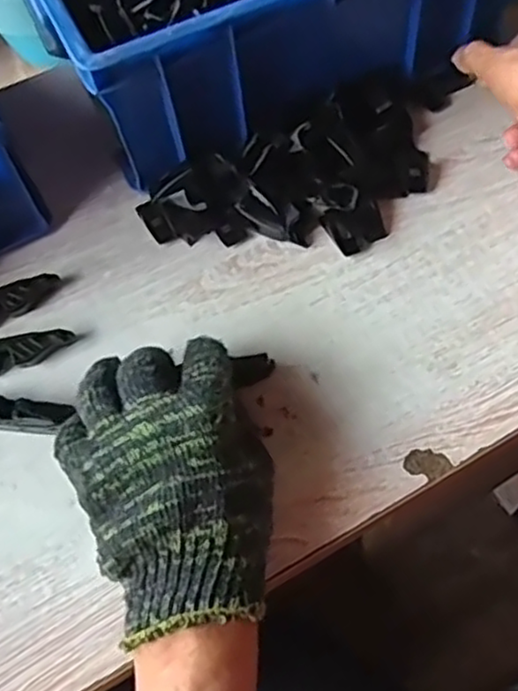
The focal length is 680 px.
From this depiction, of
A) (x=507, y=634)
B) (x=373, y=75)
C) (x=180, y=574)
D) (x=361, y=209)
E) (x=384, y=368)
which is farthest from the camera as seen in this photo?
(x=507, y=634)

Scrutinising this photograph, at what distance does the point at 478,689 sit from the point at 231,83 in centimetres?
95.5

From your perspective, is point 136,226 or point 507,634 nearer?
point 136,226

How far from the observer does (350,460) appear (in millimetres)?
410

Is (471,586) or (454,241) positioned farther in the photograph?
(471,586)

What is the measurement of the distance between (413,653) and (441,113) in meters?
0.85

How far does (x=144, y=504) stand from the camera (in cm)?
34.5

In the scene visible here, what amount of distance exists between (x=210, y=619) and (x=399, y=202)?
311 mm

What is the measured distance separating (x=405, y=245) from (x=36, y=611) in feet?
1.06

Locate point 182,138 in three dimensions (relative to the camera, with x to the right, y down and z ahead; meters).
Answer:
(-0.053, -0.146, 0.481)

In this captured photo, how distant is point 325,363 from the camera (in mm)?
441

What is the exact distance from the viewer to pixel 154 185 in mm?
505

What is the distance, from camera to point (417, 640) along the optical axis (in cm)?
107.0

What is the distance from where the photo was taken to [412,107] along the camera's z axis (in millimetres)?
523

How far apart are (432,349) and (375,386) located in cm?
4.6

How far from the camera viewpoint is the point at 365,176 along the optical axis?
487 mm

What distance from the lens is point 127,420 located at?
362mm

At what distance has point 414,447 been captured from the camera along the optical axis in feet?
1.34

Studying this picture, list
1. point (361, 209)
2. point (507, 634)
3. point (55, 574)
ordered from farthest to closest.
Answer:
point (507, 634), point (361, 209), point (55, 574)

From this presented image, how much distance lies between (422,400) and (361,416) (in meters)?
0.04

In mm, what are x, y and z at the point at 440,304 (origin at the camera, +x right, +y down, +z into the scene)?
(123, -28, 452)

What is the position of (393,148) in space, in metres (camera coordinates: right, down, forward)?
(0.101, -0.147, 0.502)

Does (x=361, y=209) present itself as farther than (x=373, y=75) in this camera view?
No
